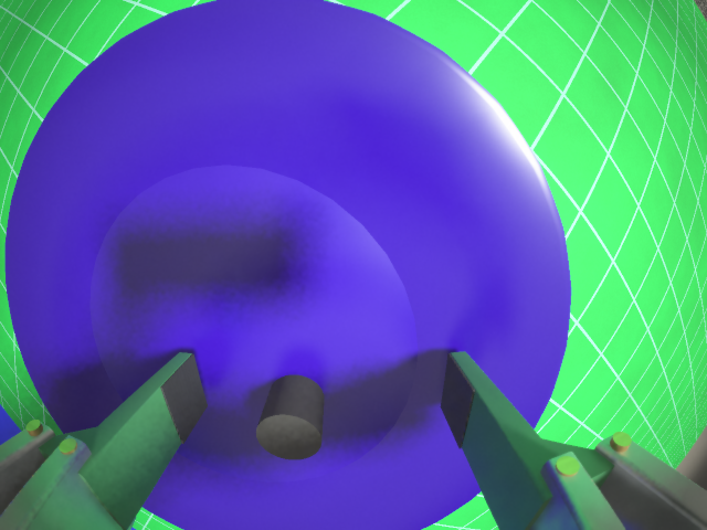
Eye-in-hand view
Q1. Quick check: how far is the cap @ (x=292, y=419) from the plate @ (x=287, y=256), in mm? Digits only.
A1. 45

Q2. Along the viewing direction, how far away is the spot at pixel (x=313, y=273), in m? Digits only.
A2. 0.083

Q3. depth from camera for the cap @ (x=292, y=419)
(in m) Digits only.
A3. 0.069

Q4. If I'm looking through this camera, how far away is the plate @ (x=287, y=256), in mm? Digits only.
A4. 82

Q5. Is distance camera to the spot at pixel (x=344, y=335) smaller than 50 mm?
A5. Nope.

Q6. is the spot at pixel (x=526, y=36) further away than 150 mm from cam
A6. Nope.

